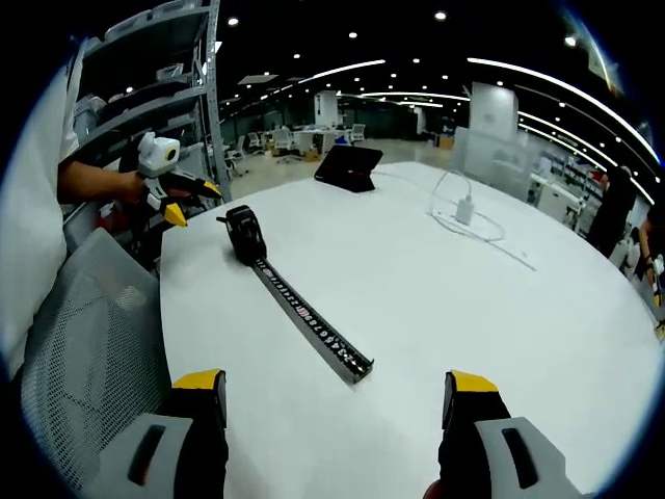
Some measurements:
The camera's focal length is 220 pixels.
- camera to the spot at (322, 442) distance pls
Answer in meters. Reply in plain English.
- The depth of the spot at (322, 442) is 0.141 m.
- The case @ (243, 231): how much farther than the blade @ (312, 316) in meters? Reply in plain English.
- The distance from the camera to the case @ (243, 231) exceeds that to the blade @ (312, 316) by 0.070 m.
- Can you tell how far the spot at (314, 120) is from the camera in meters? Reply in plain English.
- Seen from the camera, the spot at (314, 120) lies at a depth of 4.888 m.
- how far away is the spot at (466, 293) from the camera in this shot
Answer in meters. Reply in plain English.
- The distance from the camera to the spot at (466, 293) is 0.275 m.
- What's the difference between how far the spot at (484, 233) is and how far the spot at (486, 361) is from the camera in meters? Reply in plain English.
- Behind the spot at (486, 361), at a greater camera distance, sits the spot at (484, 233), by 0.222 m.
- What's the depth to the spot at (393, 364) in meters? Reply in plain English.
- The distance between the camera and the spot at (393, 364) comes out to 0.202 m.
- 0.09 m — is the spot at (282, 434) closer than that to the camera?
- no
